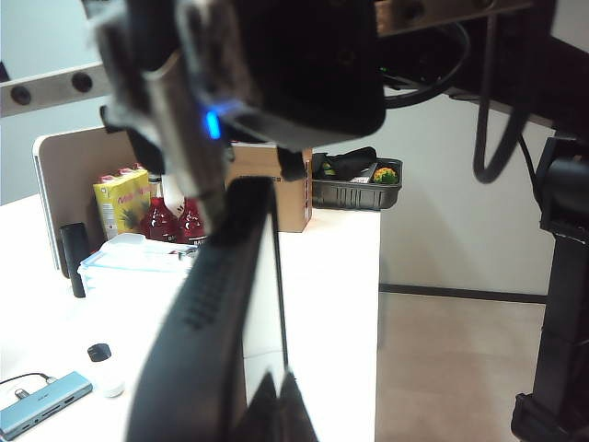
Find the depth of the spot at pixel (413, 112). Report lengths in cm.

213.0 centimeters

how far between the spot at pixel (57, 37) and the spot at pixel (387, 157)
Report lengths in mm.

1741 millimeters

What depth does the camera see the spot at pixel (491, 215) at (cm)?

222.9 centimeters

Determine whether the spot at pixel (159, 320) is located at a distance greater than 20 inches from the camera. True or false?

true

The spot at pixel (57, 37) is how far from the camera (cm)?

202.3 centimeters

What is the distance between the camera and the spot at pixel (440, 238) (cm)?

233.1 centimeters

